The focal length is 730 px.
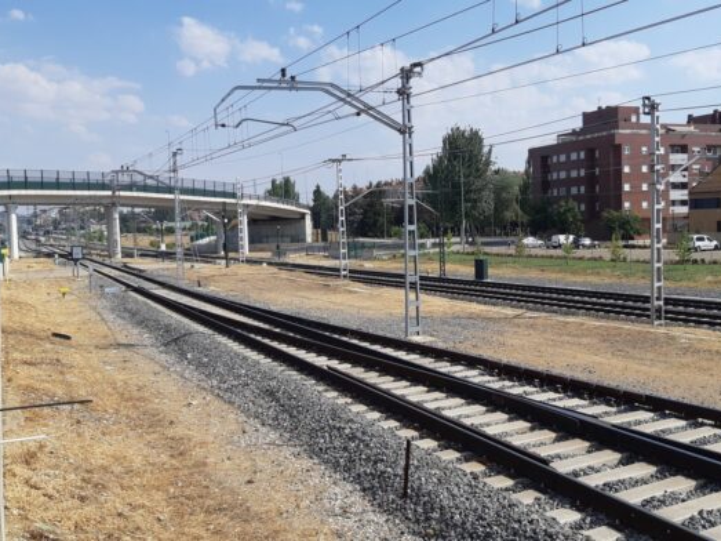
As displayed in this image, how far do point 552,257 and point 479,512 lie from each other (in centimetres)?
5439

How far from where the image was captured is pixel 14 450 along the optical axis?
9.74m

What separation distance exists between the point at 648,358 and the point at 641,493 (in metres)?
9.04

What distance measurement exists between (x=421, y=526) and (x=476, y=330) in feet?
44.8

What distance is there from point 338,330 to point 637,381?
9.17 metres

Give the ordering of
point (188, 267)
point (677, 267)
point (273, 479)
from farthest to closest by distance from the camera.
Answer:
point (188, 267), point (677, 267), point (273, 479)

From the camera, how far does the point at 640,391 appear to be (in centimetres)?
1191

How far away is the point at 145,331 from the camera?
23.4 m

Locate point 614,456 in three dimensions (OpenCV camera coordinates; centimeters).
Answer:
(297, 217, 841)

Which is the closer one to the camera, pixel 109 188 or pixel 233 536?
pixel 233 536

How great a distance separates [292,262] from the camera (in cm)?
6533

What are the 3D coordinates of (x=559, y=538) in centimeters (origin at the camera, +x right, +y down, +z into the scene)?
(172, 232, 624)

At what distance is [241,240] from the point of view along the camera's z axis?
7267 cm

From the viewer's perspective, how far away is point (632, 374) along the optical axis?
1362 cm

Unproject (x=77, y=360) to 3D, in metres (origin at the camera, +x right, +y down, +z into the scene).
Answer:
(-6.75, 2.16, 17.93)

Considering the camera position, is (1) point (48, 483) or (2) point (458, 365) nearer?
(1) point (48, 483)

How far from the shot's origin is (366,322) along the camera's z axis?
2336 cm

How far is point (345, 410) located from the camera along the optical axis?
11.3 meters

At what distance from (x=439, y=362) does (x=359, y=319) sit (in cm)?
924

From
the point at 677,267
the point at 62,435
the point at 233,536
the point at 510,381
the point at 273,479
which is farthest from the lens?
the point at 677,267

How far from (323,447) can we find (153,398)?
525 centimetres

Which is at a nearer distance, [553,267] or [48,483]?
[48,483]

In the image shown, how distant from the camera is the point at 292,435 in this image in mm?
10471
